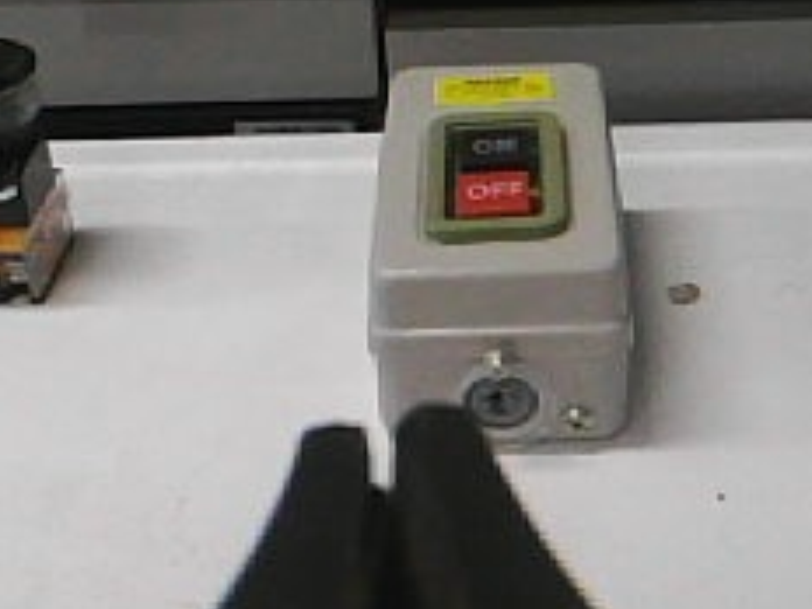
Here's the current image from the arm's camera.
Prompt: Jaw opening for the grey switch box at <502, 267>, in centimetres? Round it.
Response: approximately 6 cm

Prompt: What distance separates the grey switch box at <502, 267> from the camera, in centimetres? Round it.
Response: approximately 37 cm

